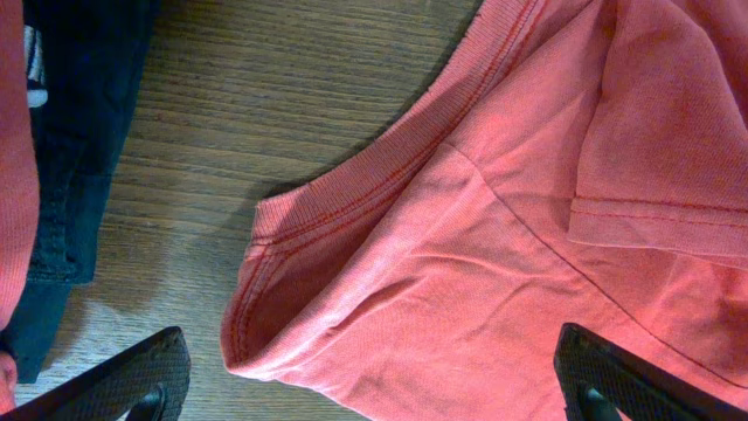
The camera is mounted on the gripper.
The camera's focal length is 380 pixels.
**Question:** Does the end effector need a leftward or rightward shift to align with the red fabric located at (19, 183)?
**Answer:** Hmm, left.

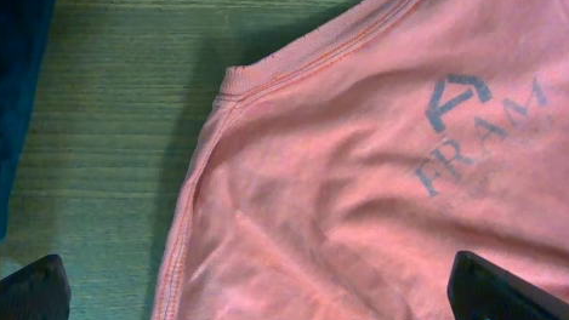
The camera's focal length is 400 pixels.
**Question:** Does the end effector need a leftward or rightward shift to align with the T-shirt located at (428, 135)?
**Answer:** Hmm, right.

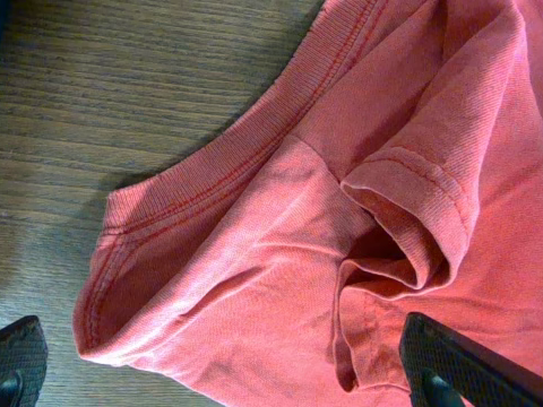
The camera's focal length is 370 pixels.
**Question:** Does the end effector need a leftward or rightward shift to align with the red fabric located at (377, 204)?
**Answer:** Hmm, right.

